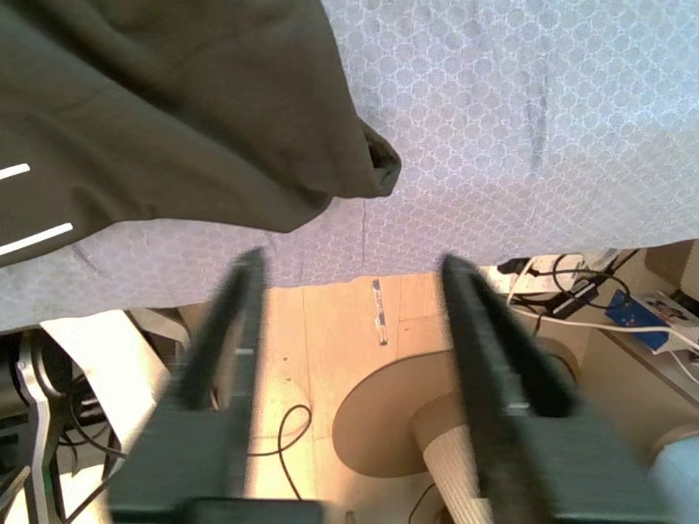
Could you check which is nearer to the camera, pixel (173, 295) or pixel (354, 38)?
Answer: Pretty sure it's pixel (354, 38).
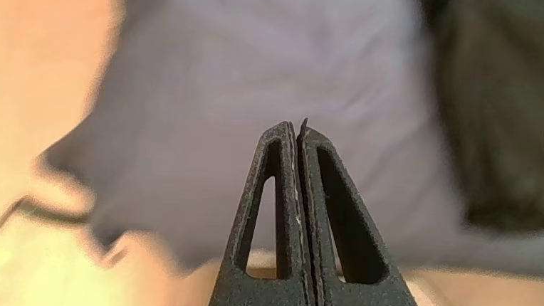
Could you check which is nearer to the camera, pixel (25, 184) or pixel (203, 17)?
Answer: Pretty sure it's pixel (203, 17).
